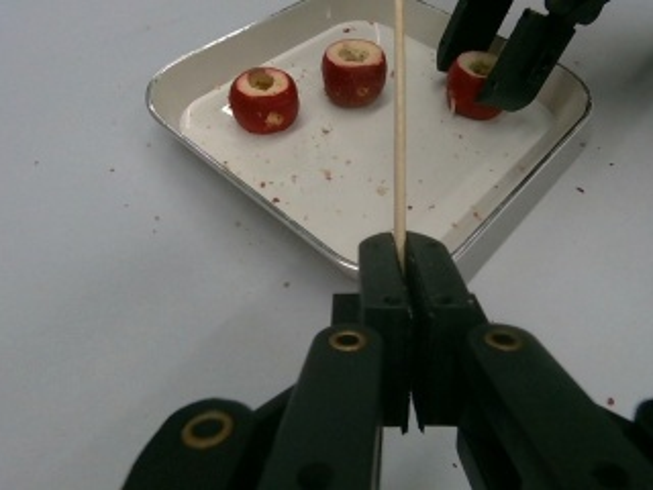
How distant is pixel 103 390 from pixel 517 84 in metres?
0.183

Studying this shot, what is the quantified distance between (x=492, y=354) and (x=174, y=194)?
0.478 ft

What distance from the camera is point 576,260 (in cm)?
15.7

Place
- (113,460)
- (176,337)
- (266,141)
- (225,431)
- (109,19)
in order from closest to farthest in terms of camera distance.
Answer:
1. (225,431)
2. (113,460)
3. (176,337)
4. (266,141)
5. (109,19)

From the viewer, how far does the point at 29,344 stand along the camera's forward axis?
5.59 inches

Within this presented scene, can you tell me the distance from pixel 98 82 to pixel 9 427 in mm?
161

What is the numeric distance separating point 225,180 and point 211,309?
0.058 meters

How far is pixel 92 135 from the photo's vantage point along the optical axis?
0.199 meters

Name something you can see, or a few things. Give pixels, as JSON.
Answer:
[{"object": "thin wooden skewer", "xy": [400, 123]}]

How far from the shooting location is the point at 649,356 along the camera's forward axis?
135 mm

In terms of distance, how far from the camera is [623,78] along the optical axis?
22.4 centimetres

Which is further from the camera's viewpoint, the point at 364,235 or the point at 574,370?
the point at 364,235

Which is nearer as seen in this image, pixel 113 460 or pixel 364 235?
pixel 113 460

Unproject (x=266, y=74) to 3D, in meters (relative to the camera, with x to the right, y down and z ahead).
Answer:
(-0.025, -0.072, 0.189)

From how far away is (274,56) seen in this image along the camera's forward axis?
8.96 inches

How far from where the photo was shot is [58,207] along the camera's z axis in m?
0.175

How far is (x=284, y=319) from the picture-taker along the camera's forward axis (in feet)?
0.477

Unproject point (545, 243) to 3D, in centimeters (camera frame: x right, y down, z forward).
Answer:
(8.2, 0.0, 16.1)
